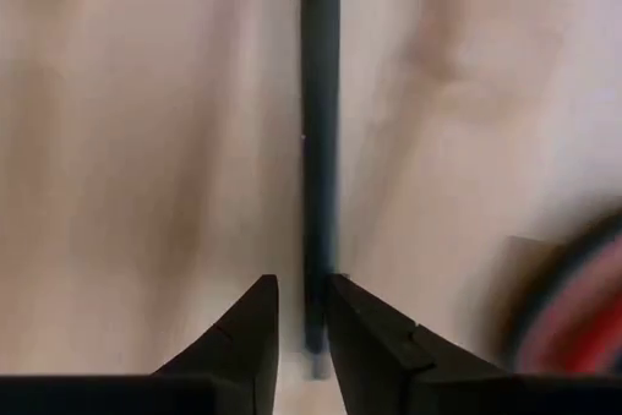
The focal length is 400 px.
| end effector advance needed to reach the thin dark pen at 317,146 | 1.0 cm. |
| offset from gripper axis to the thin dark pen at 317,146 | Right by 0.2 cm, up by 3.7 cm. |
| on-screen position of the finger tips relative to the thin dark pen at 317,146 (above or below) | Below. |
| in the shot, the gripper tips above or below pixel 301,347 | Above. |
